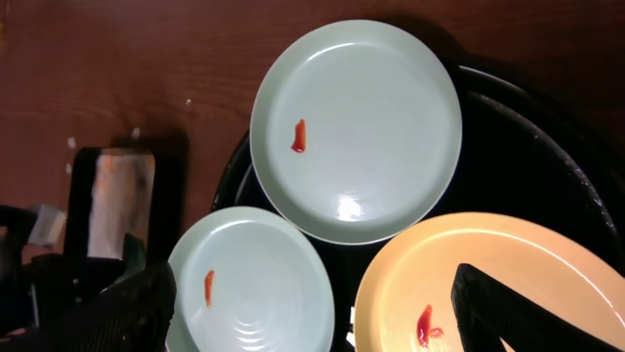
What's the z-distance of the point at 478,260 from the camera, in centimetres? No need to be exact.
22
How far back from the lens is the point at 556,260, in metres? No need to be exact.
0.20
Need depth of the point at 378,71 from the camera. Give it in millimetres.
263
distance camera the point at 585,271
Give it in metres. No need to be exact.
0.19
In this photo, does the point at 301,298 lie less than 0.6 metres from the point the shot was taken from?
Yep
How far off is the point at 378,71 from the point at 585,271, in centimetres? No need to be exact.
20
